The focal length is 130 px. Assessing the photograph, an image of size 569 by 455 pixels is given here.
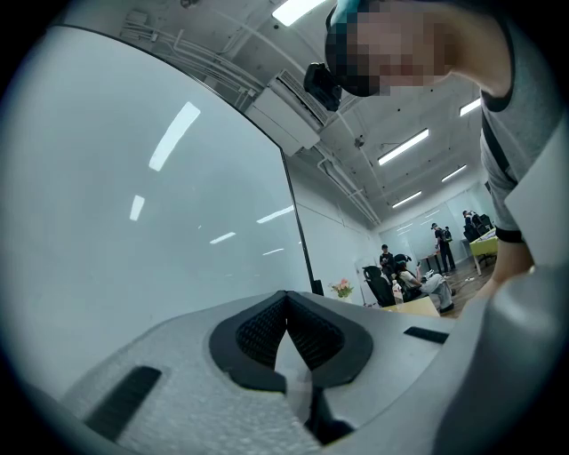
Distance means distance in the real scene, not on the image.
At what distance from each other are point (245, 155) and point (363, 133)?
3256 millimetres

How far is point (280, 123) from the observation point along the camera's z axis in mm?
1431

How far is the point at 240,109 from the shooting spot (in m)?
1.407

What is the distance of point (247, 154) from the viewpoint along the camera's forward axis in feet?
1.111

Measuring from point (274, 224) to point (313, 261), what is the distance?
141.2 cm

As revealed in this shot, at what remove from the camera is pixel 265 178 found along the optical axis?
366mm

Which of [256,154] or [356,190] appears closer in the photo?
[256,154]

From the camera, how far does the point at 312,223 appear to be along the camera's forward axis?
1.941m

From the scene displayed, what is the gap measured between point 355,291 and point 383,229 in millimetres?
4187

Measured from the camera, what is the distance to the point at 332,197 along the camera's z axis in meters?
3.122

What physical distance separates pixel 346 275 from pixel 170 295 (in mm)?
2387

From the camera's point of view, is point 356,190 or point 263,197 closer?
point 263,197

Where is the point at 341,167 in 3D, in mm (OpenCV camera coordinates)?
(1126, -1105, 2385)

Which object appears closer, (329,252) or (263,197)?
(263,197)

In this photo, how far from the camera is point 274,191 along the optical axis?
0.375 meters

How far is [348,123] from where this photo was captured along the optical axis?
6.997 ft

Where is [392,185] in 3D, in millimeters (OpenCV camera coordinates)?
(4014, -1439, 4075)
